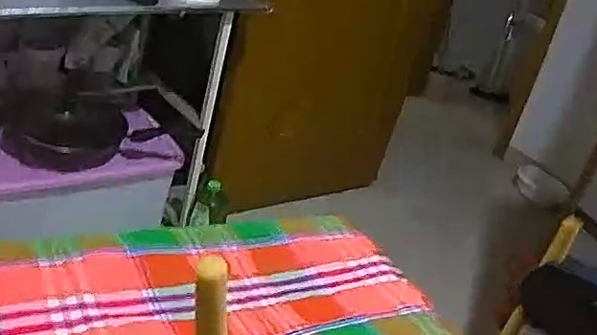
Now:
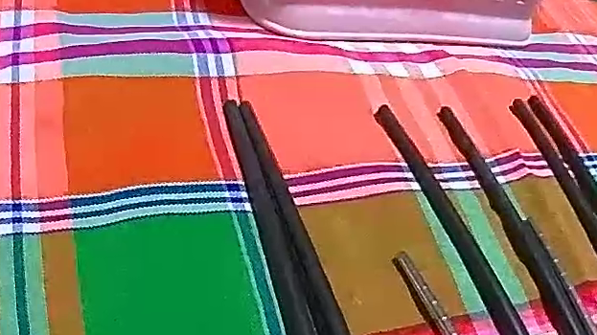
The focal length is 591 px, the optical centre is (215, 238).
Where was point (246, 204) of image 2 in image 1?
out of view
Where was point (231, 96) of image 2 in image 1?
out of view
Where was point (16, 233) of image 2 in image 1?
out of view
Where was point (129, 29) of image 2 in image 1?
out of view
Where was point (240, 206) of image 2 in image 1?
out of view
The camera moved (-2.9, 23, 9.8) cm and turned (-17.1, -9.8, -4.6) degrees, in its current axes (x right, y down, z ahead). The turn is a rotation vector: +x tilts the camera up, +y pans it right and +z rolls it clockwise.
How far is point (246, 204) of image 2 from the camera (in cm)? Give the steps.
In image 1: out of view, so can't triangulate
Depth by eye ≈ 16.1 cm
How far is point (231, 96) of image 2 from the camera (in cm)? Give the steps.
In image 1: out of view, so can't triangulate
Depth by eye ≈ 18.3 cm
